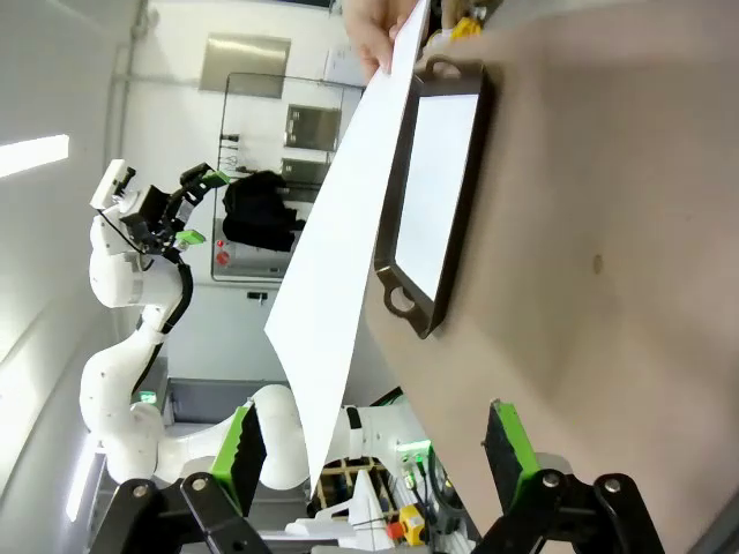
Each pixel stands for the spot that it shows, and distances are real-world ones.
how far is it the spot at (226, 329) to the spot at (340, 51)
Round it. Tell me briefly.
Answer:
Around 3.3 m, point to point.
Say the depth of the spot at (547, 495). Round it. Tell me briefly.
Answer:
Approximately 0.1 m.
Need depth of the spot at (269, 159) from the camera. Round it. Tell me briefly.
Answer:
I'd say 4.0 m.
Depth comparison between the spot at (40, 232) and the spot at (226, 329): which is farther? Tell me briefly.
Answer:
My answer is the spot at (226, 329).
Find the depth of the spot at (340, 51). Round it. Tell me briefly.
Answer:
That's 3.7 m.
Checking: how far is the spot at (703, 211) from my camera right now? Round it. Tell me briefly.
Answer:
About 0.2 m from the camera.
